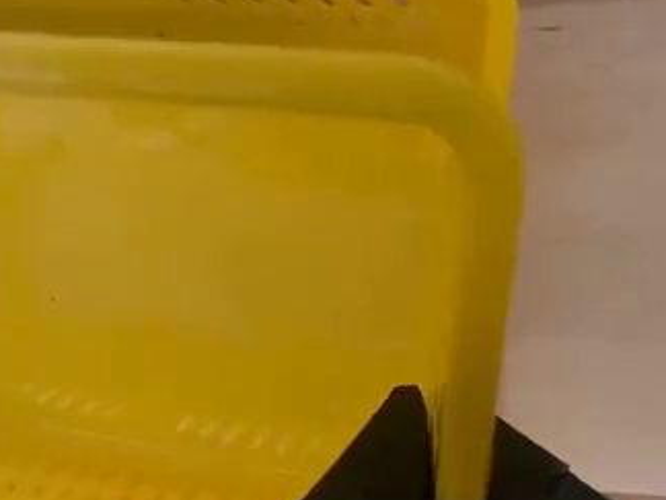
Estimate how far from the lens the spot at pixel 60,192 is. 17.5 cm
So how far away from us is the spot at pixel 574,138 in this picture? 16.1 cm
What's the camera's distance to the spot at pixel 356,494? 6.7 cm
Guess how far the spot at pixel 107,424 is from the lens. 18.8 cm
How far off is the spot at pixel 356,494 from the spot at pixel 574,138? 12.2 cm
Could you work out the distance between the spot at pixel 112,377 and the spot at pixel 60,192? 5.2 cm
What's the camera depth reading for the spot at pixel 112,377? 18.8 cm
